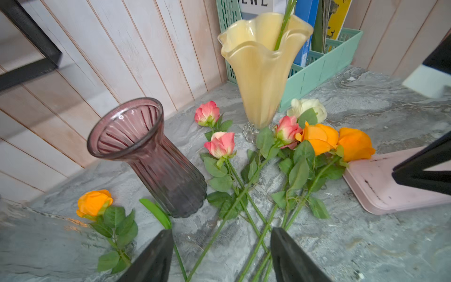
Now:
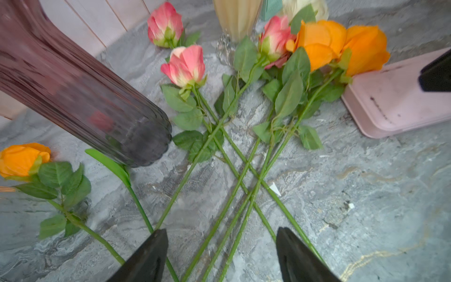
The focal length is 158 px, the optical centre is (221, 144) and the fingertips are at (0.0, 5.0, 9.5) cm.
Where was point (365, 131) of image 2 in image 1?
[365, 207]
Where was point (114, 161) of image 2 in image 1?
[161, 211]
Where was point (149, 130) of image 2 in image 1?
[193, 189]
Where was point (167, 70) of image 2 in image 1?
[208, 146]
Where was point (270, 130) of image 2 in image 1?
[286, 198]
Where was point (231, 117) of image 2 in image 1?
[254, 184]
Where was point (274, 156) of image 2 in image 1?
[290, 220]
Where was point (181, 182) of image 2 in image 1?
[212, 236]
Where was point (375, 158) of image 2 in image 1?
[378, 233]
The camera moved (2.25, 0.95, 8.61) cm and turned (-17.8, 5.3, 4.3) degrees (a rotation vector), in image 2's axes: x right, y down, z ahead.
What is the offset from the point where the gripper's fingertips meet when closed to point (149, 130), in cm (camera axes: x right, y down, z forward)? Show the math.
In image 1: (193, 189)
Lens distortion: small
With the camera's turn undone = (193, 189) rotated by (17.8, -5.3, -4.3) degrees = (181, 142)
Disparity in x = 181 - 149 = 32 px
Pixels from centre = 181 - 221 = -40 px
Depth = (focal length * move right - pixels from centre * move ahead) / disparity = (158 * 2.25 - (-40) * 8.61) / 32 = (355.5 - (-344.4)) / 32 = 699.9 / 32 = 21.9 cm
Right of the camera = (x - centre x) * depth / focal length = (149 - 221) * 21.9 / 158 = -10.0 cm
Down from the camera = (y - centre y) * depth / focal length = (130 - 144) * 21.9 / 158 = -1.9 cm
Offset = (right, down, depth) - fingertips = (-10.0, -1.9, 21.9) - (0.0, 5.0, 9.5) = (-10.0, -6.9, 12.4) cm
Between the fingers? no
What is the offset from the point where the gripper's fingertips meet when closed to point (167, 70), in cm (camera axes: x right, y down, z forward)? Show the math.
In image 1: (208, 146)
Lens distortion: small, but non-square pixels can throw off triangulation
Depth by eye ~ 25.9 cm
Right of the camera ~ -8.9 cm
Down from the camera ~ -11.2 cm
Offset = (right, down, depth) - fingertips = (-8.9, -11.2, 25.9) - (0.0, 5.0, 9.5) = (-8.9, -16.2, 16.4) cm
Between the fingers? no
